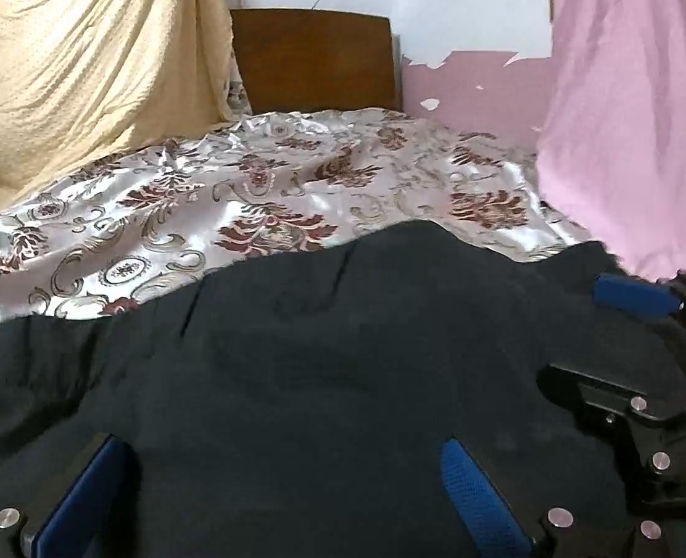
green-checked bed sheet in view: no
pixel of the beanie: no beanie visible
